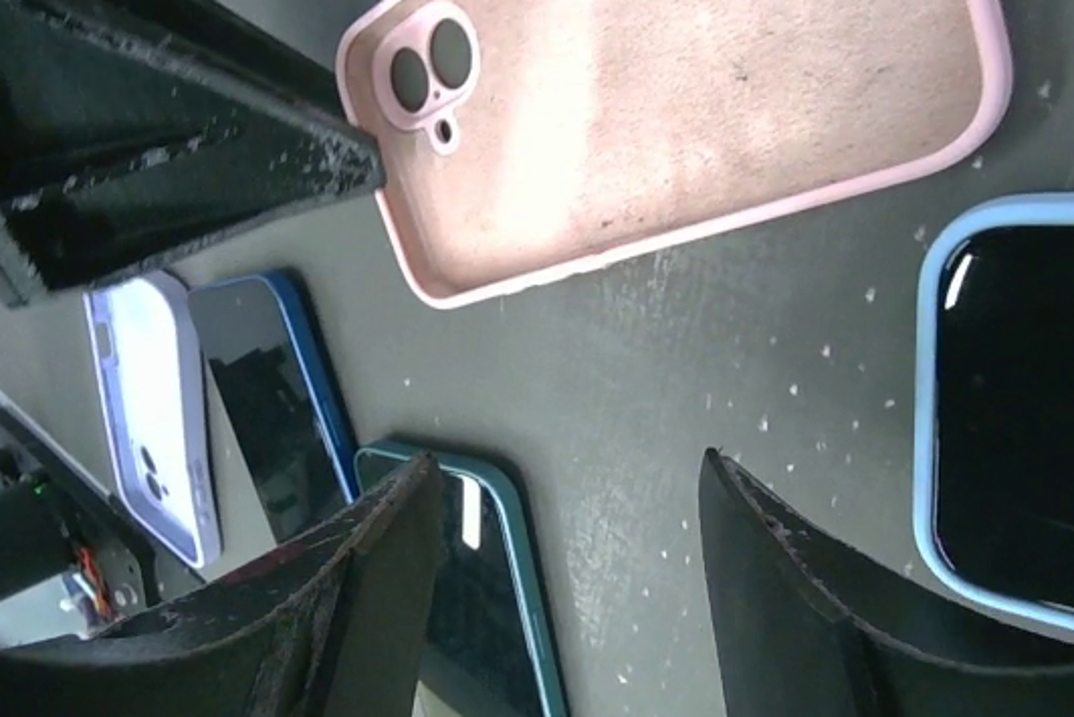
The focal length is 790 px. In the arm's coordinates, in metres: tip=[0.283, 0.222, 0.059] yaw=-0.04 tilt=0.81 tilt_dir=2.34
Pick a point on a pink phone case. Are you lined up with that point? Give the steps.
Pink phone case: pixel (715, 53)
Spot straight below the gripper: (696, 396)
Gap right in the image: about 0.002 m
Gap up in the image: about 0.074 m
Image right, in the arm's axes = (cos(yaw), sin(yaw)) = (cos(-0.04), sin(-0.04)) = (0.999, -0.040)
Image up, in the arm's axes = (-sin(yaw), cos(yaw)) = (0.040, 0.999)
Move = gap right * image right + gap up * image up = 0.002 * (0.999, -0.040) + 0.074 * (0.040, 0.999) = (0.005, 0.074) m
New position = tip + move = (0.283, 0.222) + (0.005, 0.074) = (0.288, 0.296) m
Distance to move = sqrt(0.005^2 + 0.074^2) = 0.074 m
Lined up (within 0.02 m)? 0.074 >= 0.02, so no
